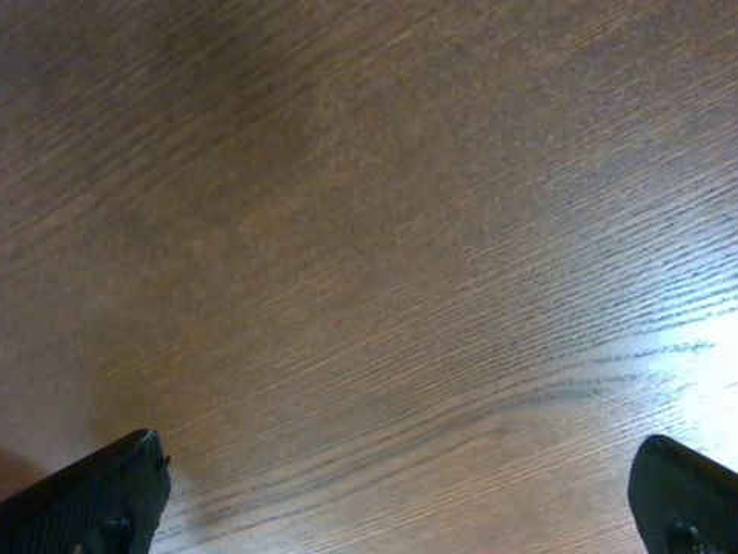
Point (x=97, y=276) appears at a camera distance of 0.234 m.
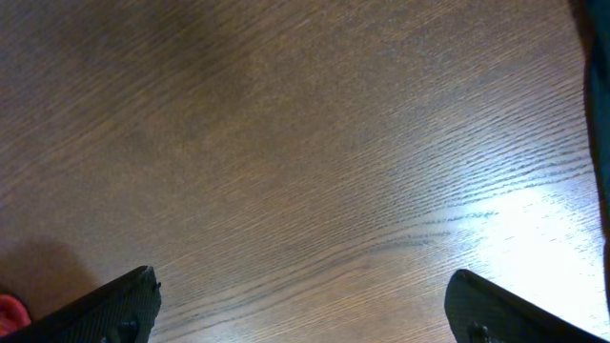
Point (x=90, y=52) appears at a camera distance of 0.203 m.
